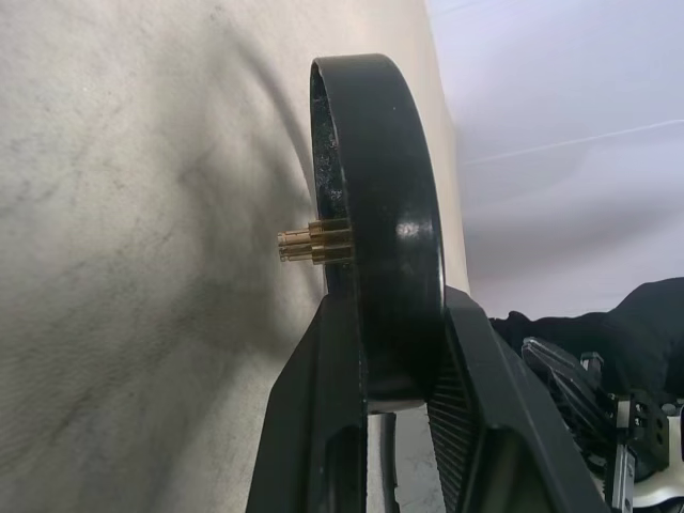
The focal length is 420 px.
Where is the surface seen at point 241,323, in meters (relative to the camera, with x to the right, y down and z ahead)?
(-0.025, 0.016, 0.101)

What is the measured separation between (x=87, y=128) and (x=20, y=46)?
1.4 cm

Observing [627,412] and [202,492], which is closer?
[202,492]

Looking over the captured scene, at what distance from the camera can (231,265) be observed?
0.100m

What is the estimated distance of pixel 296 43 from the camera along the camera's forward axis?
0.153m

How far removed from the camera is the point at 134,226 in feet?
0.250

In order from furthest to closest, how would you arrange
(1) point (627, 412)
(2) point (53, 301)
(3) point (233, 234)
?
(1) point (627, 412) → (3) point (233, 234) → (2) point (53, 301)

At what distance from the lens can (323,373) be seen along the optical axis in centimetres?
6.4

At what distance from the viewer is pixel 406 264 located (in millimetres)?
68

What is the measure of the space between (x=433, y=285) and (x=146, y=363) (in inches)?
2.05

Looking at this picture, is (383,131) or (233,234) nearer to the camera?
(383,131)

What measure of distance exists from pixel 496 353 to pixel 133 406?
6.1cm

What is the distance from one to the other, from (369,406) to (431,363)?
16 mm

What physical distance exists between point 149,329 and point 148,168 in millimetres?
31

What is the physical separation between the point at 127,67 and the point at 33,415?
63mm

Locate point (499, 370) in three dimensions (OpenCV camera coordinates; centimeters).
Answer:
(2.4, 1.7, 6.4)

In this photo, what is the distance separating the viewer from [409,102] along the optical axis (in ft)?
0.262

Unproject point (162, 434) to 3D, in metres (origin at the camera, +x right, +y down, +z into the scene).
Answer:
(-0.033, 0.032, 0.075)

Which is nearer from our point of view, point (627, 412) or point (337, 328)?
point (337, 328)

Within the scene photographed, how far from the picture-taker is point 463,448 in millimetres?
64

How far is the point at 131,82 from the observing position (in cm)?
8.0

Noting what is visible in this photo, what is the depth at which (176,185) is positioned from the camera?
0.287ft

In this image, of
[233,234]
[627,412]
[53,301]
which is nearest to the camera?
[53,301]
